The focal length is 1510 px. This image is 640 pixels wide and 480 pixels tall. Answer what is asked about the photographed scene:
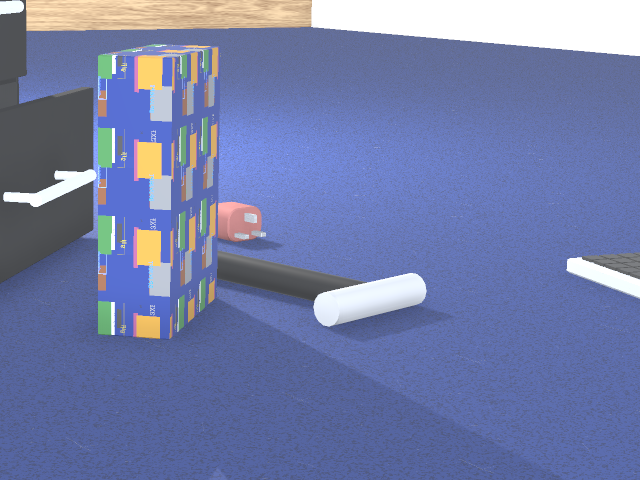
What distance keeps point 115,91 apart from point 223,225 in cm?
41.8

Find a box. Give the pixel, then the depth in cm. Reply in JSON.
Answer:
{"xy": [157, 187], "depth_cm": 110.7}

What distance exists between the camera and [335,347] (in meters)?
1.119

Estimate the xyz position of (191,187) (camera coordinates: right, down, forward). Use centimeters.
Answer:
(-9.9, -4.0, 116.3)

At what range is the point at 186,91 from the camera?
113.1 cm

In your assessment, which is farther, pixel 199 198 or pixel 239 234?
pixel 239 234

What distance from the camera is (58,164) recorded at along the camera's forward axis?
1395 millimetres

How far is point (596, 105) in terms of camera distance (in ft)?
9.873

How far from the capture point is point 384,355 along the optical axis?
1101 millimetres

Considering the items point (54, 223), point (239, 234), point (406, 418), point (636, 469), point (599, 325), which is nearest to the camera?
point (636, 469)

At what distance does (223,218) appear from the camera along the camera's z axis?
1.502m

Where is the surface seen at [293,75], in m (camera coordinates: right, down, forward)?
(-0.062, -0.382, 3.516)

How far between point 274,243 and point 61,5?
3.696m

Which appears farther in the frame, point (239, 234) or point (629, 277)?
point (239, 234)

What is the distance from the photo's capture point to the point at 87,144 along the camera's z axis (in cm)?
147.8

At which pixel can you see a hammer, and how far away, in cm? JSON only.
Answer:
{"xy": [311, 284], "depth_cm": 124.7}

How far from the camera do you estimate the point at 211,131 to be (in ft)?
3.985

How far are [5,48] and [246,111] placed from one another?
4.241 ft

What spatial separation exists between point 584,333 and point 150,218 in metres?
0.350
